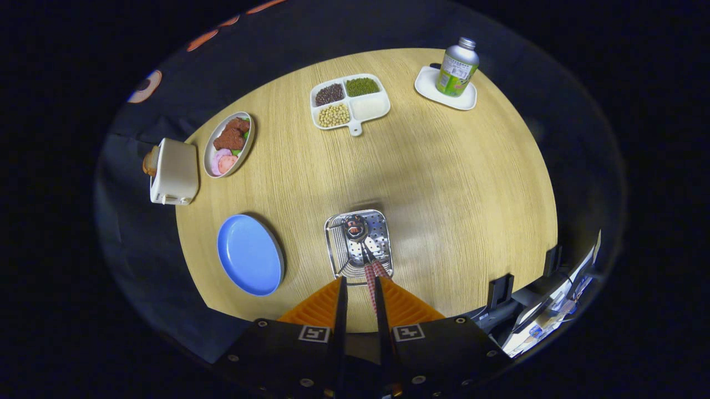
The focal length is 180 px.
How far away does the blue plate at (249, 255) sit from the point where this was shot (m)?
About 0.343 meters.

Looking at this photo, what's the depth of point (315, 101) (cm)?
About 32.7 centimeters.

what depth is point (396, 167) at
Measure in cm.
About 30.3 centimeters.

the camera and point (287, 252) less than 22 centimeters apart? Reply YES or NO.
NO.

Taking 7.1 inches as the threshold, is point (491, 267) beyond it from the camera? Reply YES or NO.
YES.

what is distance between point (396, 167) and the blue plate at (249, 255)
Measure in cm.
About 37.5 centimeters.

